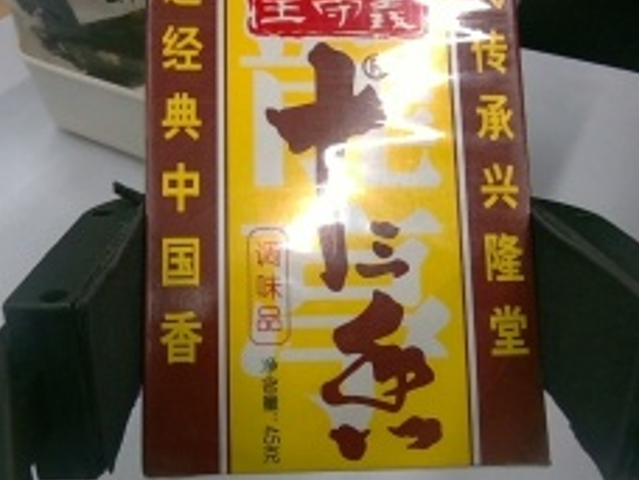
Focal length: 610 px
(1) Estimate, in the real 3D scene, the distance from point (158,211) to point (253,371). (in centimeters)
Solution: 2.5 cm
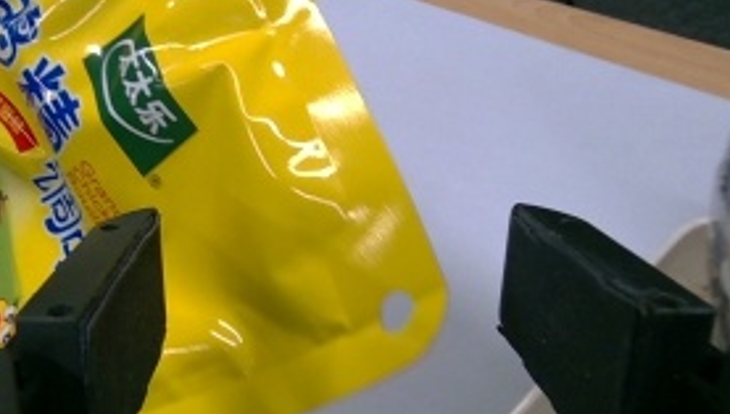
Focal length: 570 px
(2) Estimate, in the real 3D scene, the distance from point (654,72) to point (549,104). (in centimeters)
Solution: 7.8 cm
